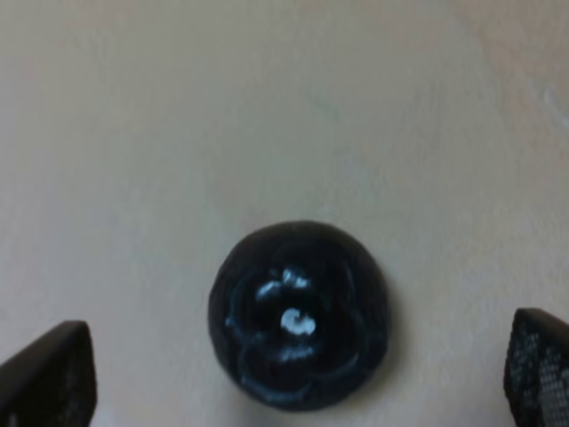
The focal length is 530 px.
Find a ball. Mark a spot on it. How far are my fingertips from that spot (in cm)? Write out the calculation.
Where the fingertips would meet: at (303, 354), depth ≈ 12.0 cm
Ball: at (300, 315), depth ≈ 15.2 cm
Ahead = object depth − fingertip depth = 15.2 − 12.0 = 3.2 cm
Right of the fingertips ≈ 0.0 cm
Down from the fingertips ≈ -0.3 cm
Total distance = √(ahead² + right² + down²) = √(3.2² + 0.0² + (-0.3)²) = 3.2 cm
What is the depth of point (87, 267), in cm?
20.6
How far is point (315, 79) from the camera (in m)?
0.202
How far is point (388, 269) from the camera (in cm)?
20.0
